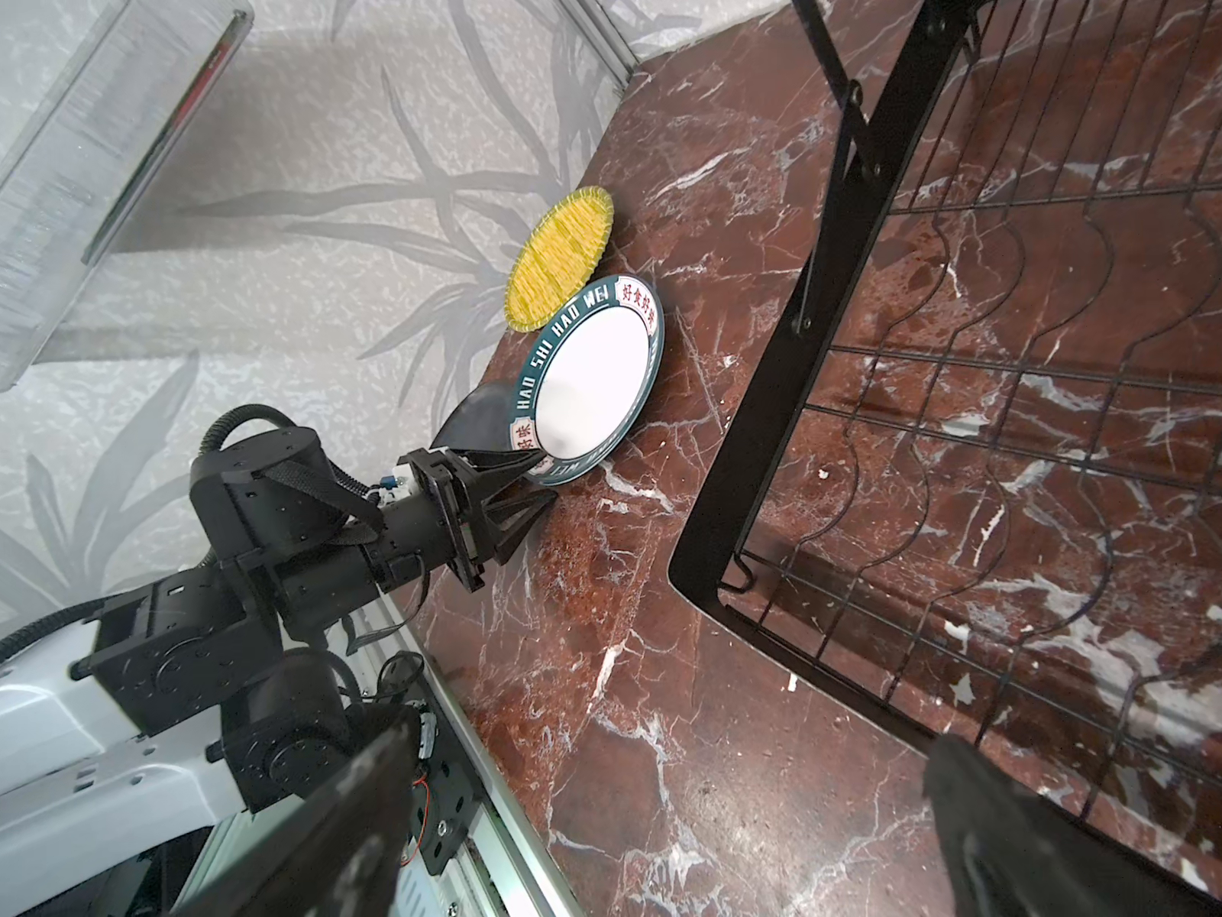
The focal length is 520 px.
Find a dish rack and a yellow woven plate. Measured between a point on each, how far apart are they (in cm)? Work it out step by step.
Dish rack: at (1051, 517), depth: about 23.8 cm
Yellow woven plate: at (557, 262), depth: about 61.7 cm
Offset in the image plane: about 39.5 cm
Depth offset = 61.7 - 23.8 = 37.9 cm
Total distance = sqrt(offset in the image plane^2 + depth offset^2) = sqrt(39.5^2 + 37.9^2) = 54.7 cm
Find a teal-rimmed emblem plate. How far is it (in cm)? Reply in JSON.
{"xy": [623, 291], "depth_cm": 49.3}
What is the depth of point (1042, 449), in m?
0.25
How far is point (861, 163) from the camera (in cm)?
29.3
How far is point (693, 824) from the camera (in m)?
0.29
